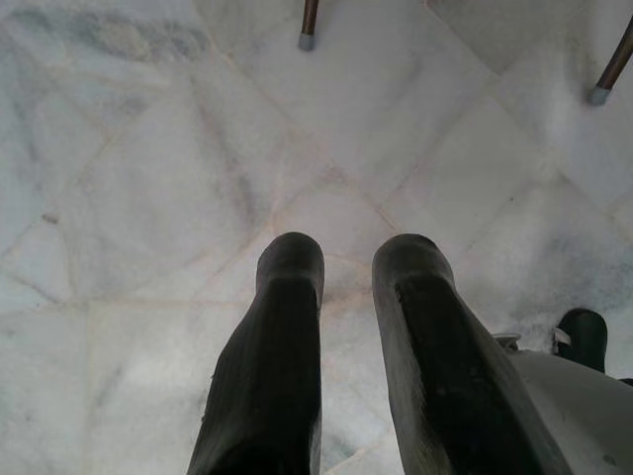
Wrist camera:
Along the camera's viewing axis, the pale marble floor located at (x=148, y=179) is 26.5 in out.
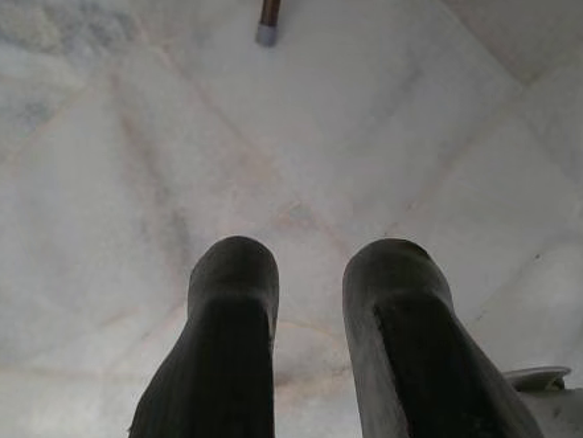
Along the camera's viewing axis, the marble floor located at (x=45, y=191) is 26.6 in out.
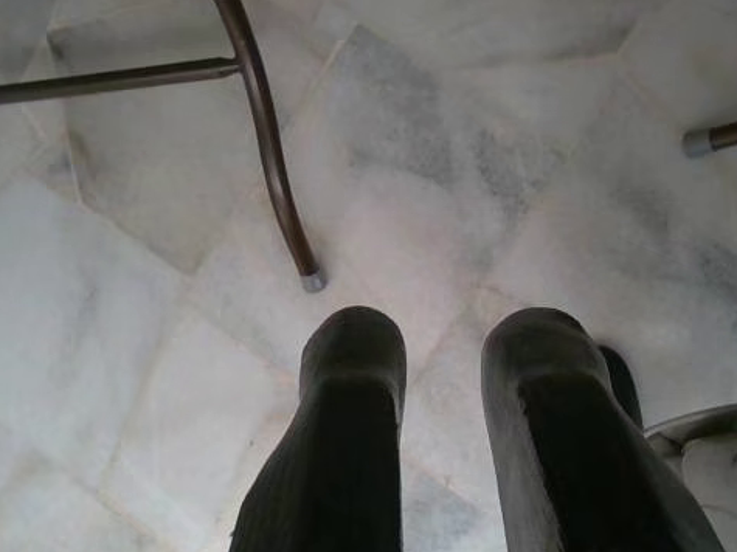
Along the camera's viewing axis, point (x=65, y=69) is 29.2 in out.
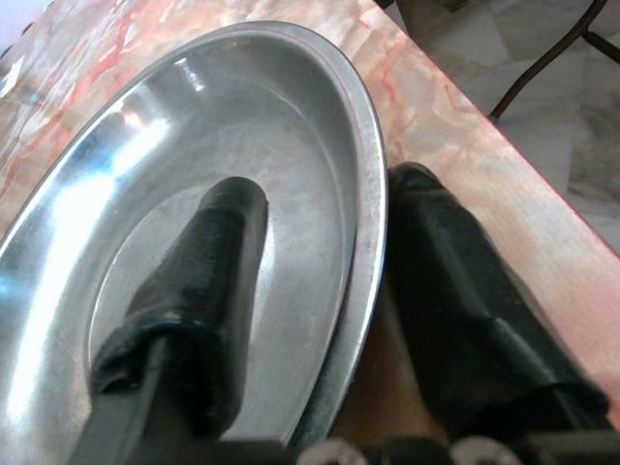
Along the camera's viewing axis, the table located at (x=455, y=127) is 4.5 in out.
